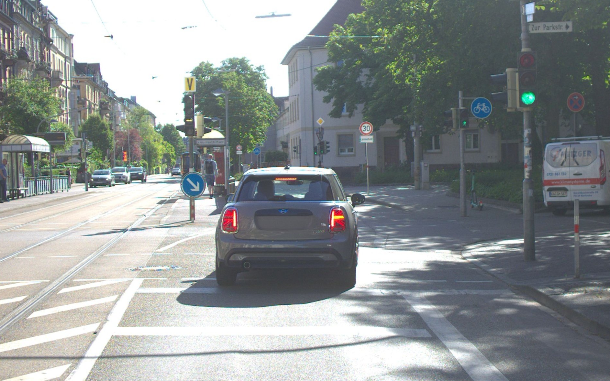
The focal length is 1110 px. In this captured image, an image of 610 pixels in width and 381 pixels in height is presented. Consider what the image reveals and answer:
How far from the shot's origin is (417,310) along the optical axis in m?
11.6

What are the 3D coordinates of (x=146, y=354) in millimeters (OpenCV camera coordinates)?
(-1263, 1302, 8848)

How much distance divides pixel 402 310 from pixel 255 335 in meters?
2.23

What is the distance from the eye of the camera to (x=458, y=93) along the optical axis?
3700 centimetres

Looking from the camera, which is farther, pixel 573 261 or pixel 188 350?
pixel 573 261

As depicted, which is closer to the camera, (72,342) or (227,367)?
(227,367)

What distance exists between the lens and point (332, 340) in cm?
956

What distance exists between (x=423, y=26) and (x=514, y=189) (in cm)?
694

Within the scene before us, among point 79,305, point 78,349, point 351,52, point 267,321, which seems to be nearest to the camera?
point 78,349

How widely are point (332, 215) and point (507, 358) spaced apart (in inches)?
165

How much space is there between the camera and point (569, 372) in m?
8.24

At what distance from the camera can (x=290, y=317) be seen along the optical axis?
10.9 meters

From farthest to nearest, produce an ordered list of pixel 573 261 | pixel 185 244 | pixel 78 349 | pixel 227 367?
pixel 185 244, pixel 573 261, pixel 78 349, pixel 227 367

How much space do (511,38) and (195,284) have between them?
22.8 metres

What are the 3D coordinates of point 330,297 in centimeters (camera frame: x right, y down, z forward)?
(29, 120, 1254)

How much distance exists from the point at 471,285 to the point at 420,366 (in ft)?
18.8

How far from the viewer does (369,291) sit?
1303 centimetres

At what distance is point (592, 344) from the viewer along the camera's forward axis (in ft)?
31.3

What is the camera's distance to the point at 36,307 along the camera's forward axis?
39.2 ft

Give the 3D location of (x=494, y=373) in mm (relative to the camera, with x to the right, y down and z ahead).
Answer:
(1419, 1363, 8310)

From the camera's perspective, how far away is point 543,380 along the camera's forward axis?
7899 millimetres

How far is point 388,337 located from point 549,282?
4.71 m

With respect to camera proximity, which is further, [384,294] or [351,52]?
[351,52]
